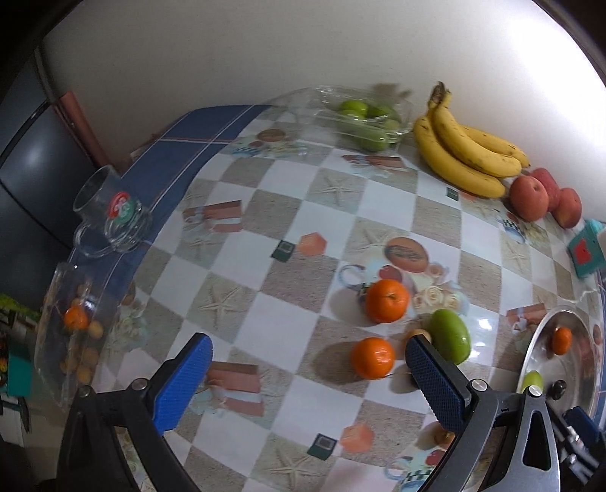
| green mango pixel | (450,336) |
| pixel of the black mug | not in frame |
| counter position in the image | (303,197) |
